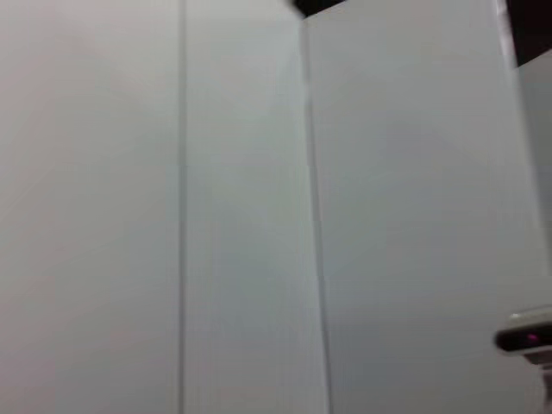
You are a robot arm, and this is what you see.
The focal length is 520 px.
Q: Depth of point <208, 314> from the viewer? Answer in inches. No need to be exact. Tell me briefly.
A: Point <208, 314> is at a depth of 29 inches.
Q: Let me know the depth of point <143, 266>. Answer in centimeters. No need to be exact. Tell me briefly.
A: From the lens, point <143, 266> is about 65 centimeters away.
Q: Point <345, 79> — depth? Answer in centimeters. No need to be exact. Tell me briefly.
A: The estimated depth of point <345, 79> from the camera is 108 centimeters.
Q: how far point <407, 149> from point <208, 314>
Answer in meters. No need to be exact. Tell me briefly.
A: The direct distance between point <407, 149> and point <208, 314> works out to 0.49 meters.
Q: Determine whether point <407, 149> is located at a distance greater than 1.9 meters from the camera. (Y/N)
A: N
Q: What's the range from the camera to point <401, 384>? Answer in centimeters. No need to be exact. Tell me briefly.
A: Seen from the camera, point <401, 384> lies at a depth of 89 centimeters.
